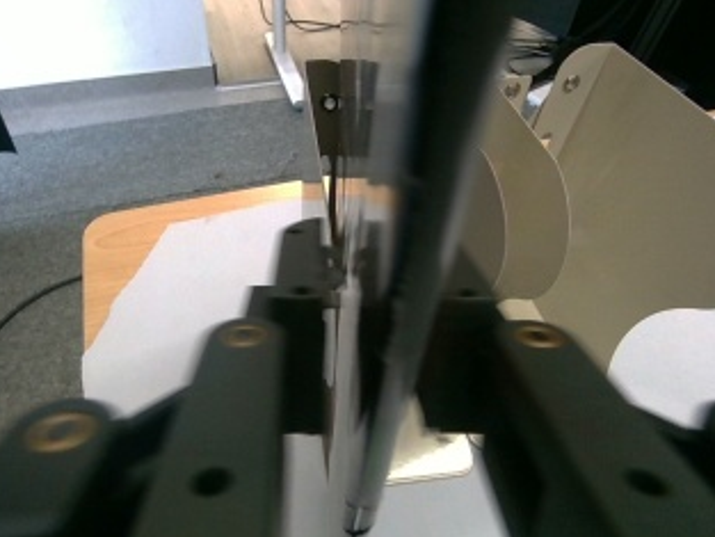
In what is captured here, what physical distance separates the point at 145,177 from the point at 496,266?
136.8 cm

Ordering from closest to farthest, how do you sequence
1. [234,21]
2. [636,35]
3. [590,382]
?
[590,382]
[636,35]
[234,21]

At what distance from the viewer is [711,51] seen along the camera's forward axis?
4.536 ft

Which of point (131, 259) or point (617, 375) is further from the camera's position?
point (131, 259)

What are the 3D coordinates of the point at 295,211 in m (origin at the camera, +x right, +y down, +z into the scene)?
(-0.052, -0.048, 0.412)

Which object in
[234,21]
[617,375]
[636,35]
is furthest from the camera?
[234,21]

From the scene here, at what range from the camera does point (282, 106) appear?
1.669 meters

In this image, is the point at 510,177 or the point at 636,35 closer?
the point at 510,177

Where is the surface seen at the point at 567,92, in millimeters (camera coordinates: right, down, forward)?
(117, -98, 282)

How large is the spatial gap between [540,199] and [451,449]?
0.150m

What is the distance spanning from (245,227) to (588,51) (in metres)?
0.257

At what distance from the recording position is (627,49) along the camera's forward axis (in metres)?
1.541

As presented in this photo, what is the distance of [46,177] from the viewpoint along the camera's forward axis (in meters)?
1.349

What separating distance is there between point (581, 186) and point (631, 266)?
0.188 feet

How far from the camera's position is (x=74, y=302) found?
1094mm

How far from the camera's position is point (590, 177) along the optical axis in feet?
0.959

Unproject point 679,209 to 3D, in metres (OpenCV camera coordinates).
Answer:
(0.150, -0.028, 0.239)

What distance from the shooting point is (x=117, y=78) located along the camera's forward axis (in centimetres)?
155.3

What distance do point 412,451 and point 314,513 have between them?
6.5 cm

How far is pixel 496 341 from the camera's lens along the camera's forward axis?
0.260 ft

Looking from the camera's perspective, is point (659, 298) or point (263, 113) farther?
point (263, 113)

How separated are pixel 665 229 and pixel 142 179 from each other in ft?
4.542

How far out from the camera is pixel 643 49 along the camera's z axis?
58.62 inches
